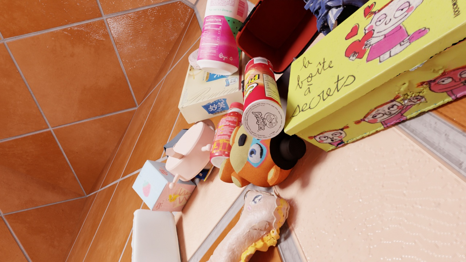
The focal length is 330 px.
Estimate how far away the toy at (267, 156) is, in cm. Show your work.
Endpoints: (230, 153), (305, 153)
True size ≈ 11.2 cm
Size in the image = 305 - 230 = 75 px
Distance = focal length × true size / size in the image = 330 × 11.2 / 75 = 49.3 cm
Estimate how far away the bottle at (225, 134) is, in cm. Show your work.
Endpoints: (237, 102), (214, 166)
True size ≈ 13.5 cm
Size in the image = √((237 - 214)² + (166 - 102)²) = 68 px
Distance = focal length × true size / size in the image = 330 × 13.5 / 68 = 65.5 cm
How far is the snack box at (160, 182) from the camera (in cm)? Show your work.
Endpoints: (138, 174), (185, 203)
True size ≈ 12.9 cm
Size in the image = √((185 - 138)² + (203 - 174)²) = 55 px
Distance = focal length × true size / size in the image = 330 × 12.9 / 55 = 77.4 cm
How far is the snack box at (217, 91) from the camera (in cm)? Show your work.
Endpoints: (242, 51), (188, 123)
True size ≈ 21.2 cm
Size in the image = √((242 - 188)² + (123 - 51)²) = 90 px
Distance = focal length × true size / size in the image = 330 × 21.2 / 90 = 77.7 cm
